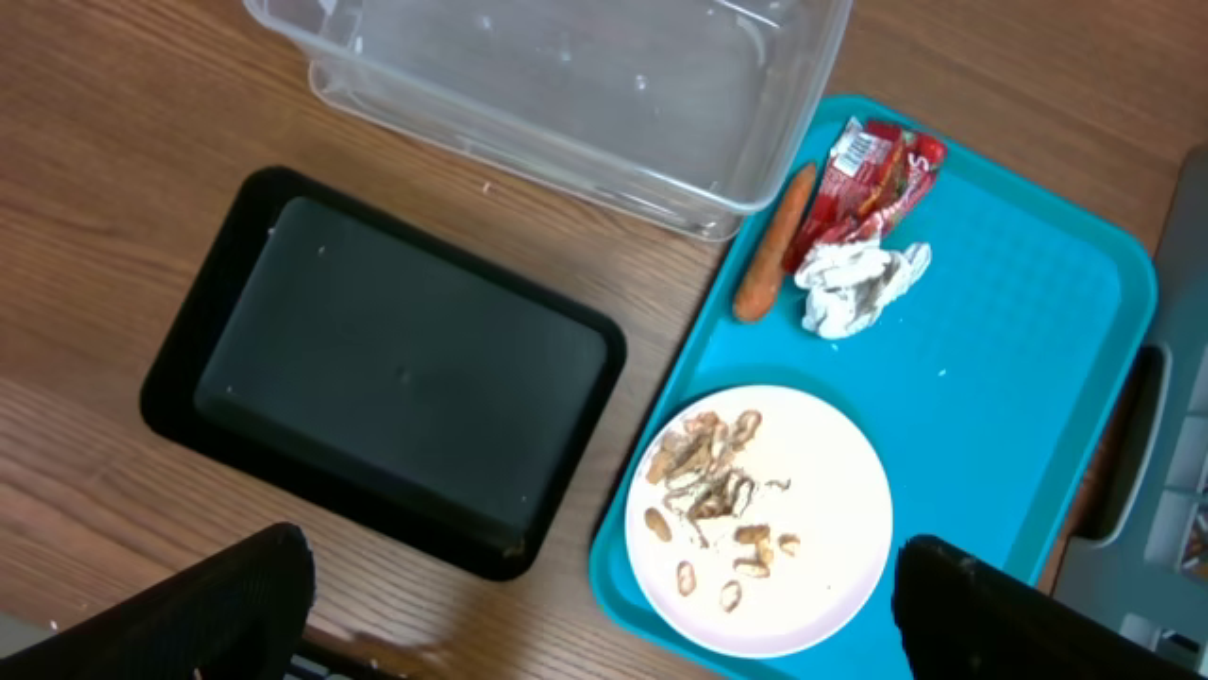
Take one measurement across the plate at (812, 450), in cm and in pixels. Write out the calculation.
Real span ~ 18.4 cm
Edges: (627, 521), (891, 521)
Span in pixels = 891 - 627 = 264 px
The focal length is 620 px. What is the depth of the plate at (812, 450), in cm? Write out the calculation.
Depth = focal length * real span / span in pixels = 620 * 18.4 / 264 = 43.2 cm
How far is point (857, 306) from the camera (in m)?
0.42
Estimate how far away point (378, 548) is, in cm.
42.2
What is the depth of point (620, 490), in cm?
42.7
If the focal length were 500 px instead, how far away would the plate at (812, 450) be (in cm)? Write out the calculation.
Depth = focal length * real span / span in pixels = 500 * 18.4 / 264 = 34.8 cm
